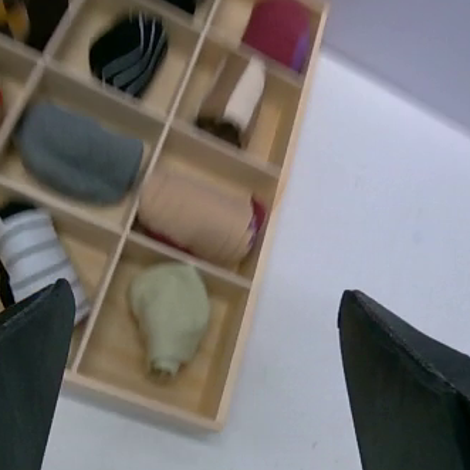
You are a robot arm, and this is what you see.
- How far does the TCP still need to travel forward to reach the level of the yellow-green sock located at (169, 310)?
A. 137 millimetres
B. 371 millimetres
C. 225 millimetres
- A.
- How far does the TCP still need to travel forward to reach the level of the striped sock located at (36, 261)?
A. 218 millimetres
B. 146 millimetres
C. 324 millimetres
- B.
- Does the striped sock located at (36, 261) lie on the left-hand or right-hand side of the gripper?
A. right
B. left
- B.
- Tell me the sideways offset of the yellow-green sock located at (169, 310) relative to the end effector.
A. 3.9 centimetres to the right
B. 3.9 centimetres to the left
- B.
